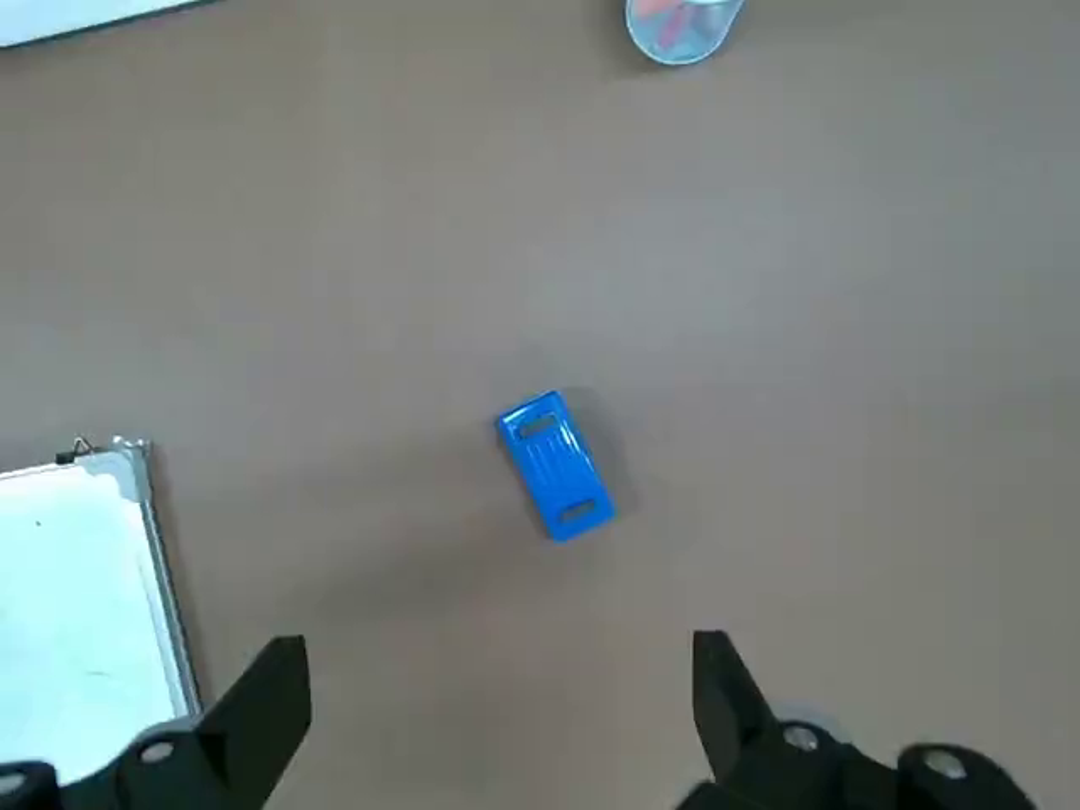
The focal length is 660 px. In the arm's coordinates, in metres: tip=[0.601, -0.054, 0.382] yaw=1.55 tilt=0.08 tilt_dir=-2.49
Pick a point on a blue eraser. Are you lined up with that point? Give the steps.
Blue eraser: at (556, 468)
Going straight down, the gripper lands at: (553, 455)
Error right in the picture: about 0.001 m
Error up in the picture: about -0.010 m
Picture right, in the arm's axes = (cos(yaw), sin(yaw)) = (cos(1.55), sin(1.55)) = (0.021, 1.000)
Picture up, in the arm's axes = (-sin(yaw), cos(yaw)) = (-1.000, 0.021)
Move = error right * picture right + error up * picture up = 0.001 * (0.021, 1.000) + (-0.010) * (-1.000, 0.021) = (0.010, 0.001) m
Goal = tip + move = (0.601, -0.054) + (0.010, 0.001) = (0.611, -0.053) m
Distance to move = sqrt(0.010^2 + 0.001^2) = 0.010 m
Lined up (within 0.02 m)? 0.010 < 0.02, so yes
